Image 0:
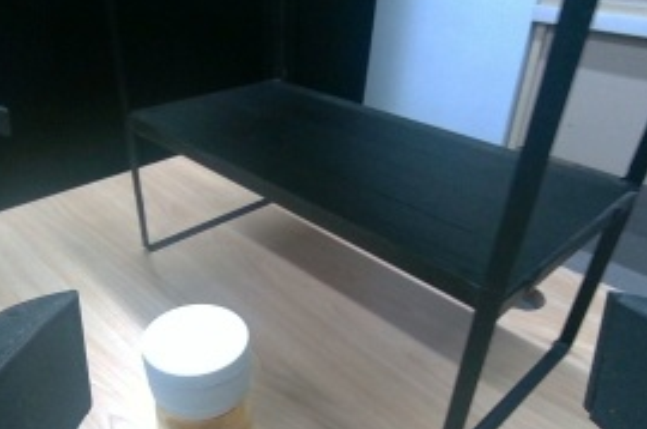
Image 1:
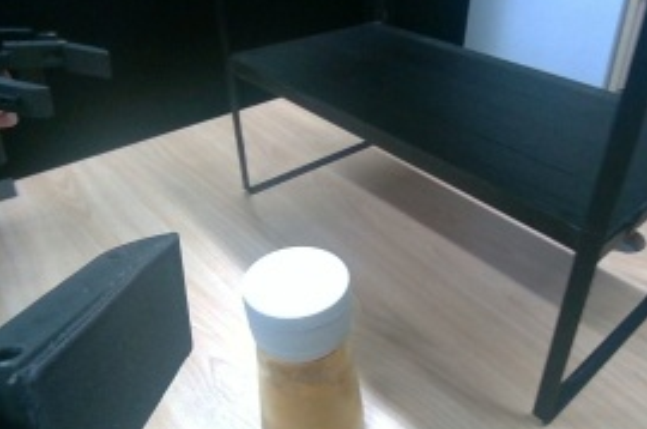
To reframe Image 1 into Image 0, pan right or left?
Right.

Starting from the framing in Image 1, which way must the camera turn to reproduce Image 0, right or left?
Right.

